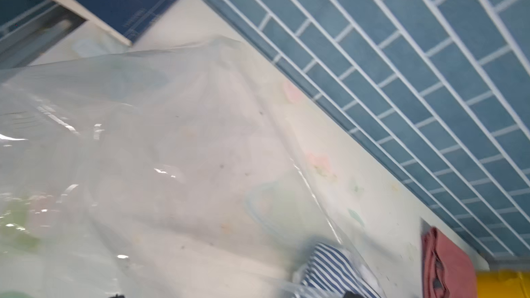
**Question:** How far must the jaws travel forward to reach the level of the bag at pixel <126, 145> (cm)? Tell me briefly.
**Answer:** About 19.4 centimeters.

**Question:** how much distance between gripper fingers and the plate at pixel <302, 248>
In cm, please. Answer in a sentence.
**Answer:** I don't see any plate in this image.

